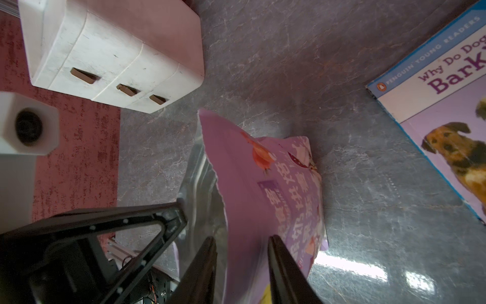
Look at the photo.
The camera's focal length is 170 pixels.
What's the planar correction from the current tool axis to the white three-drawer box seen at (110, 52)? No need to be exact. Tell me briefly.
It's 23 cm left and 9 cm up.
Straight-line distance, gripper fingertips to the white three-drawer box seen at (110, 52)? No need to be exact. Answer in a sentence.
From the fingertips, the distance to the white three-drawer box seen at (110, 52) comes to 37 cm.
